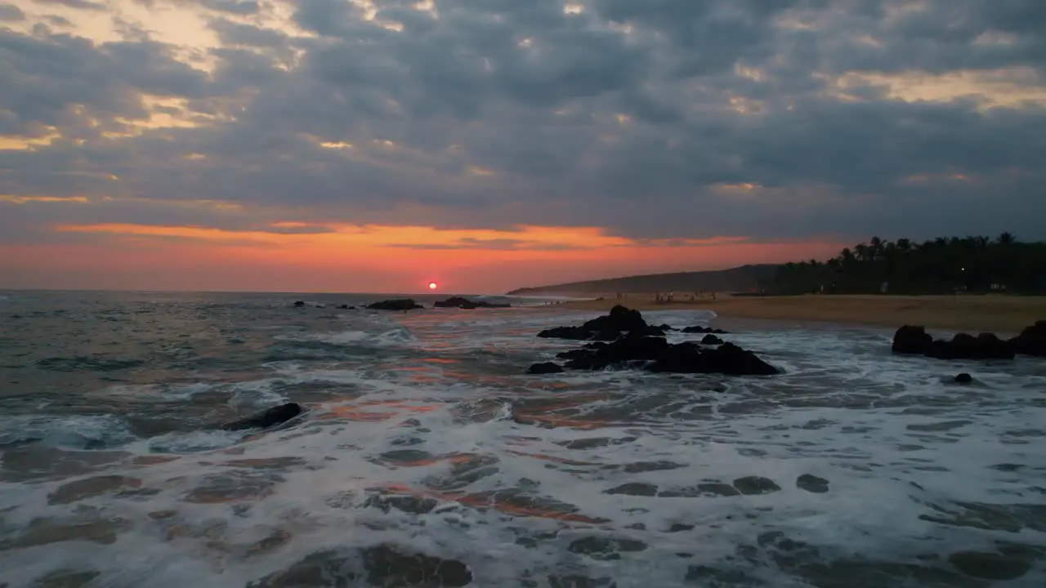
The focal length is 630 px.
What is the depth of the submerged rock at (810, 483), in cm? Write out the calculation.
Endpoints: (796, 478), (828, 488)
True size ≈ 31.7 cm
Size in pixels = √((828 − 796)² + (488 − 478)²) = 34 px
Distance from the camera = focal length × true size / size in pixels = 630 × 31.7 / 34 = 587.4 cm
